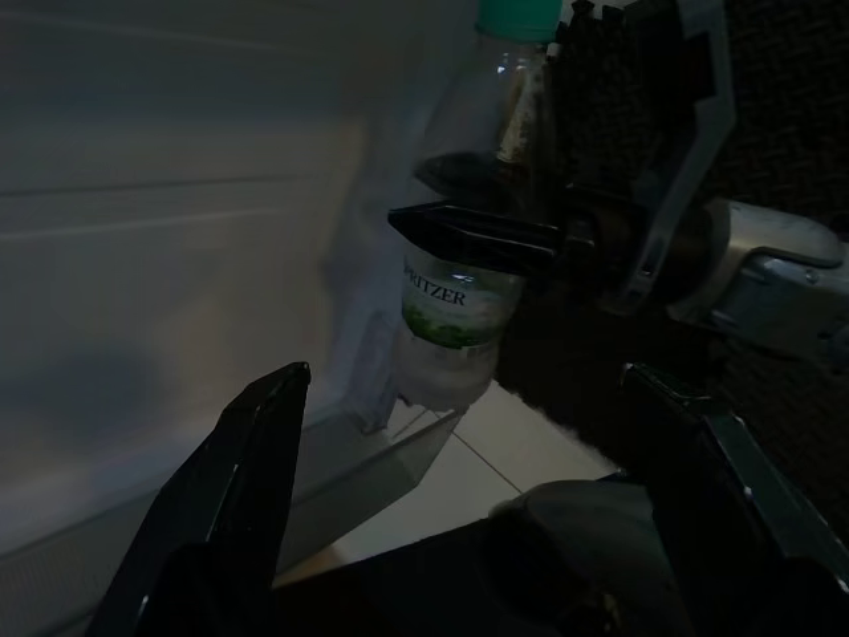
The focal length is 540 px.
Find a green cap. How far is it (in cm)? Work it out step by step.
Location: (535, 25)
Endpoints: (478, 21), (557, 21)
Apparent size = 557 − 478 = 79 px
True size ≈ 3.0 cm
Depth = focal length × true size ÷ apparent size = 540 × 3.0 ÷ 79 = 20.5 cm
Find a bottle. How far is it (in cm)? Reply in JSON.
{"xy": [458, 305], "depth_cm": 25.5}
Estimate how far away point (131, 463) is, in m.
0.327
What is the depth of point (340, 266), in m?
0.353
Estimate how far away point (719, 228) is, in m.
0.227
